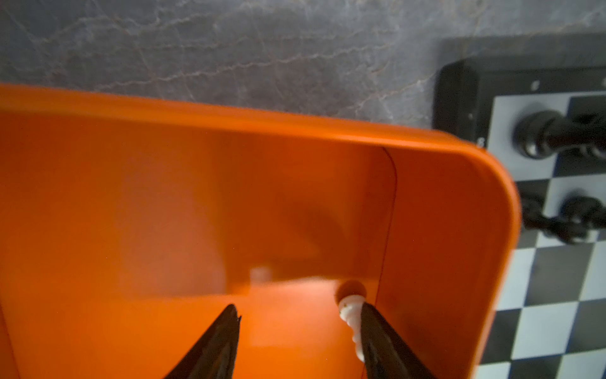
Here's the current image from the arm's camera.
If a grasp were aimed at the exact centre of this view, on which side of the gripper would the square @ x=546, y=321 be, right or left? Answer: right
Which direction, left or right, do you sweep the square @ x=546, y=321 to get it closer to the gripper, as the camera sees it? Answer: left
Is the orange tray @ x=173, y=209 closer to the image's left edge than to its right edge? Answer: yes
